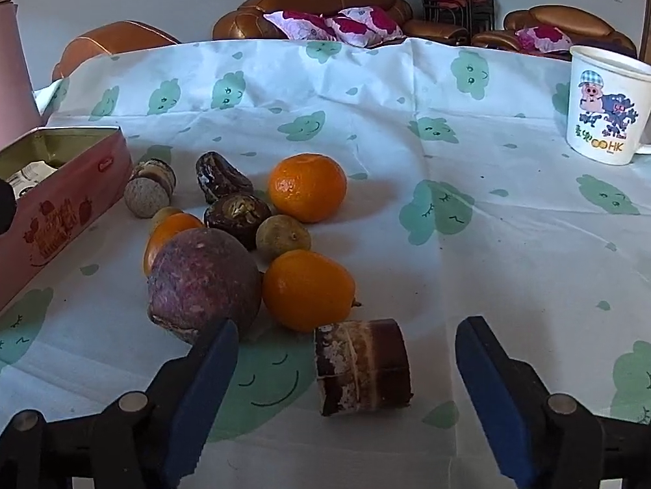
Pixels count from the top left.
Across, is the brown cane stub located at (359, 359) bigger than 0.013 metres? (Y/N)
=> Y
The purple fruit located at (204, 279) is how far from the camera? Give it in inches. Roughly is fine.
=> 6 inches
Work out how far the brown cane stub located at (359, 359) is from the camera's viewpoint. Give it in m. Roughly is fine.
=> 0.12 metres
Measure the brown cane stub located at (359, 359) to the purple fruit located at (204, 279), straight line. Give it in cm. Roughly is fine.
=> 6 centimetres
